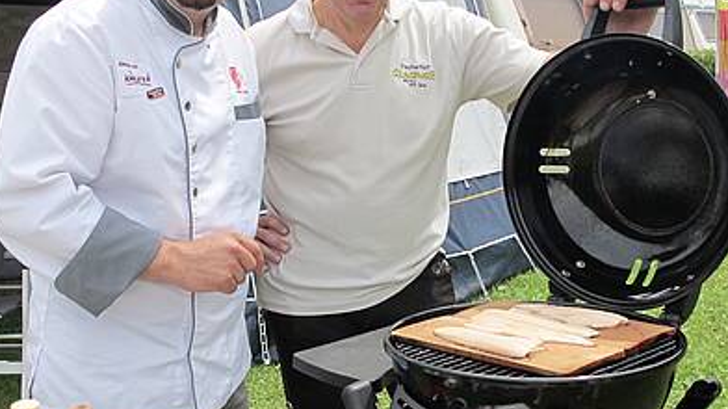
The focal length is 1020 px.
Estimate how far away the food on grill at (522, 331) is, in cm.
173.4
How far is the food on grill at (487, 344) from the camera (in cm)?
165.8
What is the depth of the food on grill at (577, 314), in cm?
185.0
